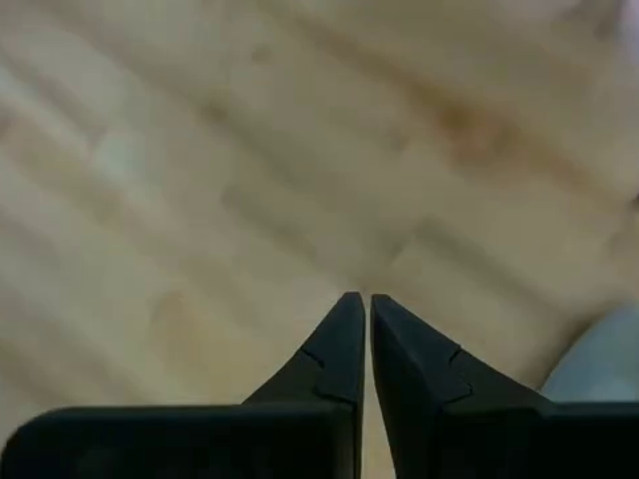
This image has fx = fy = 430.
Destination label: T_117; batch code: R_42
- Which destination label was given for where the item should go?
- T_117
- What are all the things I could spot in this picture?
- There are dark gripper fingers, a light wooden surface, and a pale grey rounded object partly in view at the right edge.
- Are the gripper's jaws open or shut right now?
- The gripper looks closed or almost closed, with only a thin gap between its fingertips.
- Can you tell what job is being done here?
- No clear task can be made out, as the gripper is just above a wooden surface and isn't visibly holding anything.
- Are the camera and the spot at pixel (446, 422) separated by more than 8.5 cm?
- No
